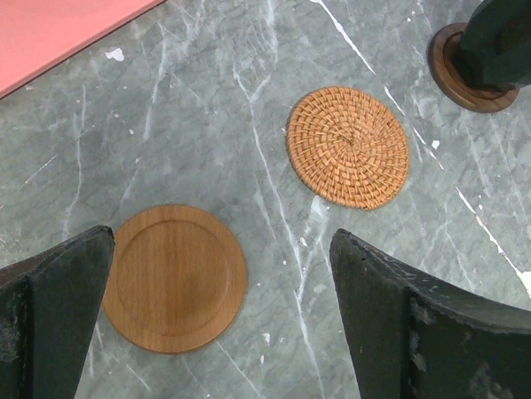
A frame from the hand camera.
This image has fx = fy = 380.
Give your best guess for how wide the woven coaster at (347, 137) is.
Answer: approx. 0.097 metres
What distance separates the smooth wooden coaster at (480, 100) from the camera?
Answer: approx. 0.324 metres
